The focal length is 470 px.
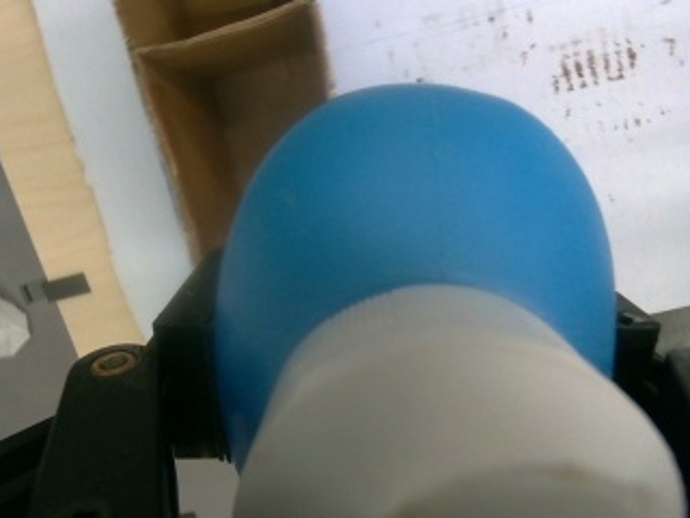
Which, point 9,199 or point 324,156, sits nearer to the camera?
point 324,156

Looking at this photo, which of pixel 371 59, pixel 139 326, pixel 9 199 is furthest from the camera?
pixel 9 199

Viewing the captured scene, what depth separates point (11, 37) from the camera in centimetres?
39.6

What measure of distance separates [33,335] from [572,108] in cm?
124.9

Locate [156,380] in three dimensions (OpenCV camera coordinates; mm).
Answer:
(-31, 20, 76)

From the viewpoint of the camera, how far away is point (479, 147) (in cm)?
8.2

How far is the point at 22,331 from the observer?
1.123 meters

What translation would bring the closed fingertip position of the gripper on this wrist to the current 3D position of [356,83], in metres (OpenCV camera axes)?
(0.002, -0.157, 0.285)

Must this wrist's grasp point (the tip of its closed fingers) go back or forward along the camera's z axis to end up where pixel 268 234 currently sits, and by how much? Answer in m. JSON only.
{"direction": "back", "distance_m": 0.032}

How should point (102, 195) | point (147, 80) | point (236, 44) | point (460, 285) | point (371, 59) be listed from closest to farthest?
point (460, 285) < point (147, 80) < point (236, 44) < point (371, 59) < point (102, 195)

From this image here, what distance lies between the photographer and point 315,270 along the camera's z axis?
7.7 cm

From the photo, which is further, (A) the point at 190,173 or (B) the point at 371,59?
(B) the point at 371,59

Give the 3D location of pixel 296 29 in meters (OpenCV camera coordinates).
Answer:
(-0.030, -0.140, 0.283)

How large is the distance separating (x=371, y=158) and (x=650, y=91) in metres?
0.435

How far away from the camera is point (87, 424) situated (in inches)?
2.59

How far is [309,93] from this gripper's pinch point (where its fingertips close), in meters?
0.324

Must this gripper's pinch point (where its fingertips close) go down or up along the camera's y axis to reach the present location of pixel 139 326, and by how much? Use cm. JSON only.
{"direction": "down", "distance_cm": 6.0}

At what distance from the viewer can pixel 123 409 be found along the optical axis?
69 mm

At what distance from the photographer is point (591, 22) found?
392 mm

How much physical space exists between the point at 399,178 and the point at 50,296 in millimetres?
488

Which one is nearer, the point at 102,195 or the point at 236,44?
the point at 236,44

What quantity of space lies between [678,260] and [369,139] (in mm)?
475

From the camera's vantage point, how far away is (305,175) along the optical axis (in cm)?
8.2

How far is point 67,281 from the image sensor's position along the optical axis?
0.455 m

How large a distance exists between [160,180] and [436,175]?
393 mm

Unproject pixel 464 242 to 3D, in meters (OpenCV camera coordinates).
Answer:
(0.019, -0.003, 0.075)

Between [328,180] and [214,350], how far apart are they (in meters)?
0.037
